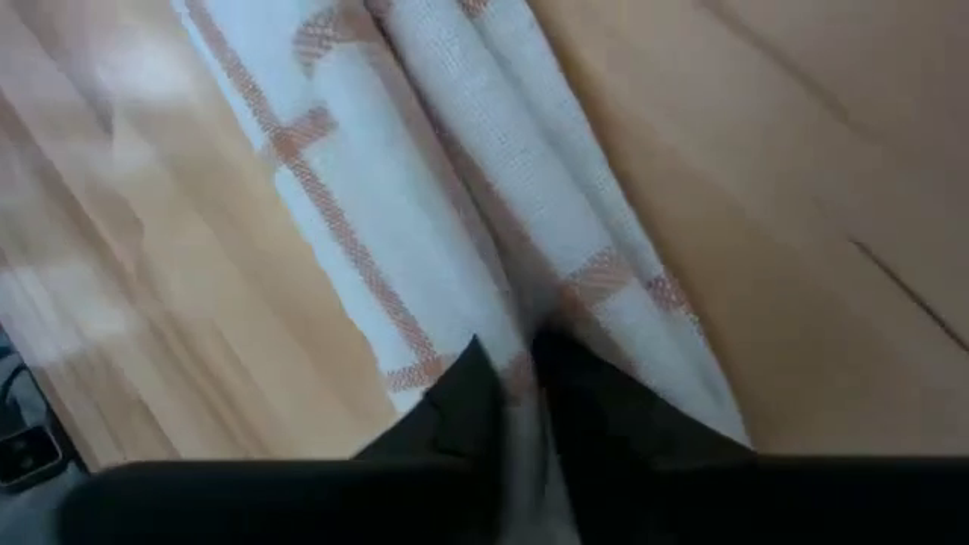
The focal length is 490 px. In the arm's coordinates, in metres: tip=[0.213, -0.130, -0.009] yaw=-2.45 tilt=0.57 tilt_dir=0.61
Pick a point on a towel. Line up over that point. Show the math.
Towel: at (439, 180)
Spot straight below the gripper: (537, 350)
Gap right in the picture ~ -0.019 m
Gap up in the picture ~ 0.038 m
Picture right, in the arm's axes = (cos(yaw), sin(yaw)) = (cos(-2.45), sin(-2.45)) = (-0.770, -0.638)
Picture up, in the arm's axes = (-sin(yaw), cos(yaw)) = (0.638, -0.770)
Move = gap right * picture right + gap up * picture up = -0.019 * (-0.770, -0.638) + 0.038 * (0.638, -0.770) = (0.039, -0.017) m
Target = tip + move = (0.213, -0.130) + (0.039, -0.017) = (0.252, -0.147) m
Distance to move = sqrt(0.039**2 + (-0.017)**2) = 0.043 m
Lined up to begin with (within 0.02 m)? 0.043 >= 0.02, so no
